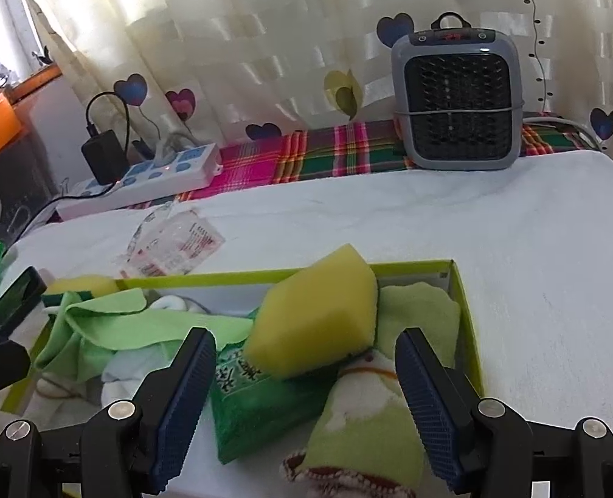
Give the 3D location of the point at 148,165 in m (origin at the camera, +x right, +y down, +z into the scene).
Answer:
(-0.206, -0.108, 0.451)

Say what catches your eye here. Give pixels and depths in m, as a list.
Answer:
- light green cloth (123, 320): 0.183 m
- grey heater (460, 101): 0.277 m
- green packet (256, 393): 0.164 m
- plain yellow sponge (317, 314): 0.149 m
- shallow lime-rimmed box (467, 320): 0.157 m
- rolled green sock (360, 429): 0.118 m

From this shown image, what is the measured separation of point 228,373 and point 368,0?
373 mm

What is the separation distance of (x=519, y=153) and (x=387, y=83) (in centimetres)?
17.2

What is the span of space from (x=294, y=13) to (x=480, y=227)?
310mm

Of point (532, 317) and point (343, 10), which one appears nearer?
point (532, 317)

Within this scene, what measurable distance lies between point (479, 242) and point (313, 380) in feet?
0.484

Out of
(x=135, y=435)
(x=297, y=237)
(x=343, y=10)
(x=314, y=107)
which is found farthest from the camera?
(x=314, y=107)

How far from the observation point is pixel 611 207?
8.84 inches

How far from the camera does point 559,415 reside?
13.5 cm

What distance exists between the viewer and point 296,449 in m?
0.157

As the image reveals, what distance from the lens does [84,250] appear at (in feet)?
1.110

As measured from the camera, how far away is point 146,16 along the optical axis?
0.372 m

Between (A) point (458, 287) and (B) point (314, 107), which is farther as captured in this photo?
(B) point (314, 107)

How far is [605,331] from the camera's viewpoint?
158mm

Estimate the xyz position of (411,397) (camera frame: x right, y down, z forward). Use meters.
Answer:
(0.029, 0.042, 0.096)

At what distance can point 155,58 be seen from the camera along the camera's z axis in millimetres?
406

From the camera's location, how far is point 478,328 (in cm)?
18.7
